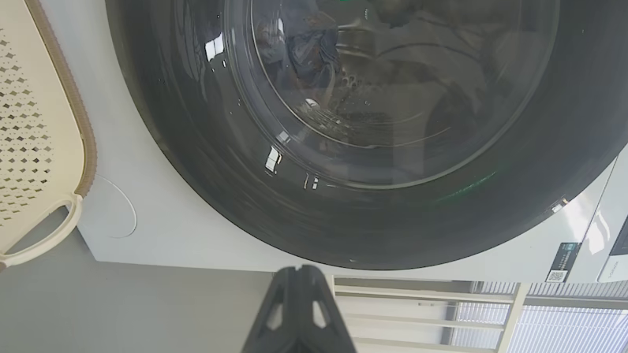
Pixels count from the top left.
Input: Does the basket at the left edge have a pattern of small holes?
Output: Yes, it does
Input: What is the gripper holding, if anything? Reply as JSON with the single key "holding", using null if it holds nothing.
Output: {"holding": null}
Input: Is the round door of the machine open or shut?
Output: Shut
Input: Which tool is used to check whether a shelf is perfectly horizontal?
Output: A spirit level
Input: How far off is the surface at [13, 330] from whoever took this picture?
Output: About 45.3 cm.
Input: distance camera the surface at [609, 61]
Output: About 31.1 cm.
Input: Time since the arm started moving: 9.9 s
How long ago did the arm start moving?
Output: 9.9 s
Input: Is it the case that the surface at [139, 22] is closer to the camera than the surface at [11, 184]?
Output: Yep.
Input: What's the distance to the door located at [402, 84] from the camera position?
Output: About 40.4 cm.
